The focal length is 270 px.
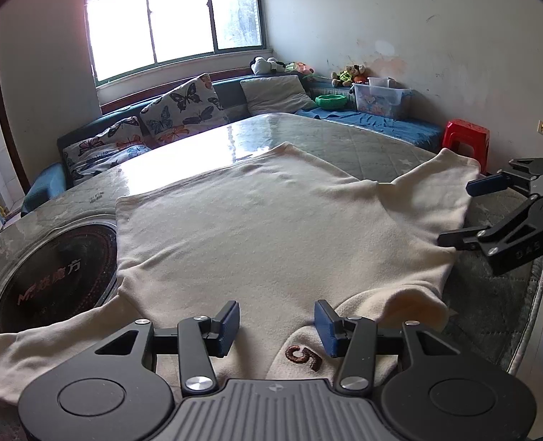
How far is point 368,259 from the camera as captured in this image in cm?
19.4

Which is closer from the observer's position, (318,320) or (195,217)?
(318,320)

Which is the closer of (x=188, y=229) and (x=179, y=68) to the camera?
(x=188, y=229)

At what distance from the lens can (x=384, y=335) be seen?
0.085 metres

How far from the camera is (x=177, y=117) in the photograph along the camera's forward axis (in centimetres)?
176.8

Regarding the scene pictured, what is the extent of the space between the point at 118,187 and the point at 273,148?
11.06 inches

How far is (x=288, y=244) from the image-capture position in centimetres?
22.4

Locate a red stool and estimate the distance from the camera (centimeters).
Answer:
[467,138], 122.6 centimeters

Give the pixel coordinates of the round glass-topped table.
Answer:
(365, 141)

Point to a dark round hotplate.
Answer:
[50,273]

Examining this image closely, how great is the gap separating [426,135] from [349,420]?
1.768m

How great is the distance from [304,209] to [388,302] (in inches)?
5.96

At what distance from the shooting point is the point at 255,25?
260.7 cm

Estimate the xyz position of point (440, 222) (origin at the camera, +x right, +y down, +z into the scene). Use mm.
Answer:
(166, -1, 222)

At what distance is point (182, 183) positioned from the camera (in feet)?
1.166

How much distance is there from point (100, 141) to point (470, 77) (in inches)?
101.59

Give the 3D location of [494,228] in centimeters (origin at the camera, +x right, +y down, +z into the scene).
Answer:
(16.3, 0.1, 14.3)

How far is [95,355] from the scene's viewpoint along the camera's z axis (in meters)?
0.062

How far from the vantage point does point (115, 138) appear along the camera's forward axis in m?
1.554

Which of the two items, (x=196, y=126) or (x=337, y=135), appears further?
(x=196, y=126)
